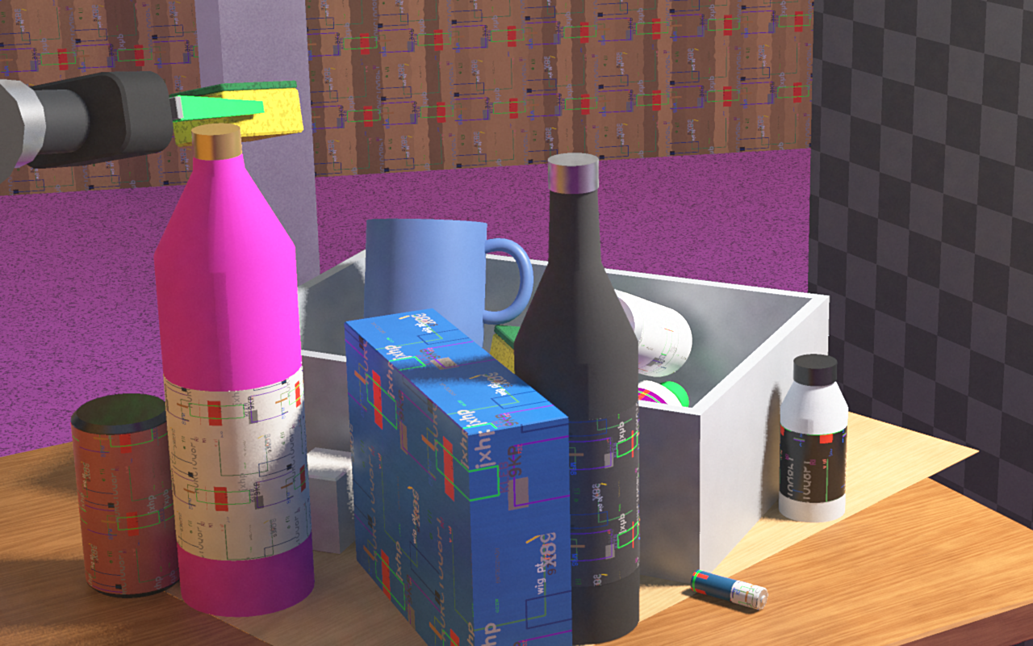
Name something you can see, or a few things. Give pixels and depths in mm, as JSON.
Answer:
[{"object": "battery", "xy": [729, 589], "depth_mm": 1393}, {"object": "mug", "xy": [437, 271], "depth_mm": 1598}]

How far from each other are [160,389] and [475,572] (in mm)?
2414

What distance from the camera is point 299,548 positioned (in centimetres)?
140.4

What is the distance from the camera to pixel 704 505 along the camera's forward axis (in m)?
1.413

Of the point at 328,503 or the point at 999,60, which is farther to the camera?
the point at 999,60

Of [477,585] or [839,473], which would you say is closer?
[477,585]

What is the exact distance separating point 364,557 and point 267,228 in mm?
248

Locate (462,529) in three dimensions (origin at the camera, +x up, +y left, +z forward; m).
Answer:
(-0.119, 0.032, 1.258)

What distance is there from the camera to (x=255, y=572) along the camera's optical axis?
4.553ft

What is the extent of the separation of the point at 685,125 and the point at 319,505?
3.547 metres

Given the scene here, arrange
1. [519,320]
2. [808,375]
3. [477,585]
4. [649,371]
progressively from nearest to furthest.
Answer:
1. [477,585]
2. [808,375]
3. [649,371]
4. [519,320]

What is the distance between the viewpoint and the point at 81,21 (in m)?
4.672

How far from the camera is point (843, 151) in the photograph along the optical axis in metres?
1.953

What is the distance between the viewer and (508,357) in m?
1.601

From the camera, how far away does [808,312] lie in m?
1.571

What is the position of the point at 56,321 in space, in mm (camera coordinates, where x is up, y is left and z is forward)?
(2, 835, 3944)

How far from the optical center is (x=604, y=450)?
131.0 centimetres

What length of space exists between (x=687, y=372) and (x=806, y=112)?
3383mm
